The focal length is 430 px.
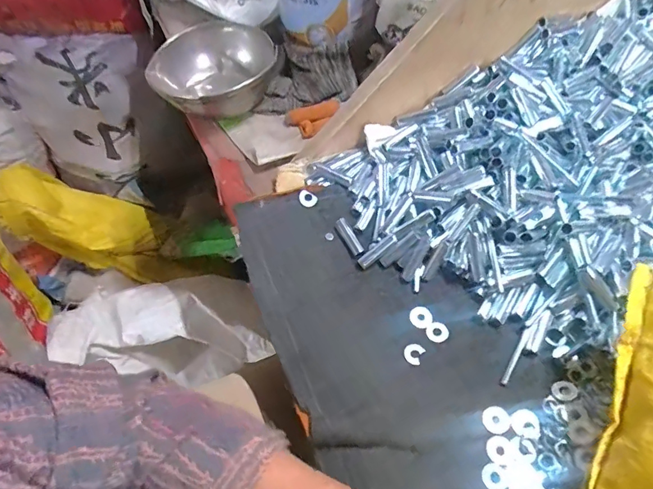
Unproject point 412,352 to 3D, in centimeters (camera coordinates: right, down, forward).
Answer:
(7.5, 9.3, 37.4)

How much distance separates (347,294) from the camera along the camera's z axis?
407mm

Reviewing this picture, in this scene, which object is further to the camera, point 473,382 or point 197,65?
point 197,65

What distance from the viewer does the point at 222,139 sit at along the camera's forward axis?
20.27 inches

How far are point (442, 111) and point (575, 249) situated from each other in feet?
0.65

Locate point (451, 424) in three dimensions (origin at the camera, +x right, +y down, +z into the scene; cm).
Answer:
(9.8, 14.2, 34.0)

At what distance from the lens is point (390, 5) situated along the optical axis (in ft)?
1.62

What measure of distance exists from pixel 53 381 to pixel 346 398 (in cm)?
20.1

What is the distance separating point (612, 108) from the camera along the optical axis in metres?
0.47

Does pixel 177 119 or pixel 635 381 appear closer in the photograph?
pixel 635 381

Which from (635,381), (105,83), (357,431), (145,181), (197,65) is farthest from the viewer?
(145,181)

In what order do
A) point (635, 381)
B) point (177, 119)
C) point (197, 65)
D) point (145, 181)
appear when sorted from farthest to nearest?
point (145, 181) > point (177, 119) > point (197, 65) > point (635, 381)

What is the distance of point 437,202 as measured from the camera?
41.9 centimetres

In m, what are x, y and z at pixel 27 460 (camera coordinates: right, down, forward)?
(-0.145, 0.105, 0.211)

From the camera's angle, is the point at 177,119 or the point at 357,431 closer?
the point at 357,431

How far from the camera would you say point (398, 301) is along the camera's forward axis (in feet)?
1.33

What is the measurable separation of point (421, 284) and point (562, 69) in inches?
11.50

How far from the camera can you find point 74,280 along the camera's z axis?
935mm

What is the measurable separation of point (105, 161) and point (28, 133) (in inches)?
5.45

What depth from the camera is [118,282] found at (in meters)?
0.96

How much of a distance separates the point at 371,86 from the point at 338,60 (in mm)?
149

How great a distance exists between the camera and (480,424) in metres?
0.34

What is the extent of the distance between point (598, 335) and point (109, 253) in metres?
0.84
